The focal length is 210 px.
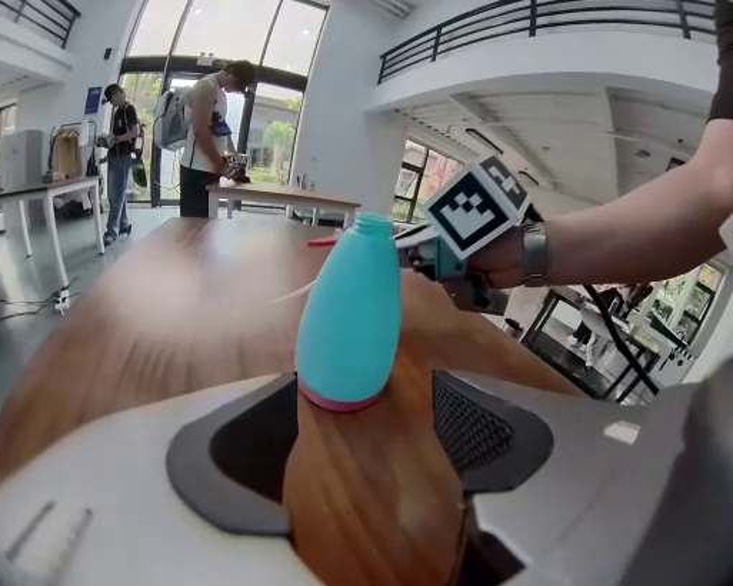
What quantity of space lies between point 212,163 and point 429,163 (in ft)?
15.809

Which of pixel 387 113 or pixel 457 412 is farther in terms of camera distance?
pixel 387 113

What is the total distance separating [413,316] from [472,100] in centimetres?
344.8

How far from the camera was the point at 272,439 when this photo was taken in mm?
91

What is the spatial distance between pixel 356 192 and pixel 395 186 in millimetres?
872

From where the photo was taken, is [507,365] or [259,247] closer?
[507,365]

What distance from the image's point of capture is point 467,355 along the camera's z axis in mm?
269

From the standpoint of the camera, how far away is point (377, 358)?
140 millimetres

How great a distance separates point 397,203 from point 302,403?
5090 millimetres

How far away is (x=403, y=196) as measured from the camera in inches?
184.07

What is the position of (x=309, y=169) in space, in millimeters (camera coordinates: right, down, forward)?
(-990, -2108, 3287)

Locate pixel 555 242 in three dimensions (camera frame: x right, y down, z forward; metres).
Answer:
(0.180, -0.044, 0.164)

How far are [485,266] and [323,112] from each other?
4046mm

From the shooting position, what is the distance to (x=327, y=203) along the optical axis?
1.329 meters

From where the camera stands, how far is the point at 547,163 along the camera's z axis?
3.125 metres

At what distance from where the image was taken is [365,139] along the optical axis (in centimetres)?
335.0

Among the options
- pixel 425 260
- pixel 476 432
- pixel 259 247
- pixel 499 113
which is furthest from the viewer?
pixel 499 113

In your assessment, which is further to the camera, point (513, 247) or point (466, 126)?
point (466, 126)

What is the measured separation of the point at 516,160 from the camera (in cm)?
345.1

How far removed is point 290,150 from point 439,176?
3.545 metres

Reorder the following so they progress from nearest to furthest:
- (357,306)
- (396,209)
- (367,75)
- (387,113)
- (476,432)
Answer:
(476,432)
(357,306)
(367,75)
(387,113)
(396,209)

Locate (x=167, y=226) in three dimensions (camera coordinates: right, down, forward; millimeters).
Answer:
(-480, -147, 396)

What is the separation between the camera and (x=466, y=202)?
6.41 inches
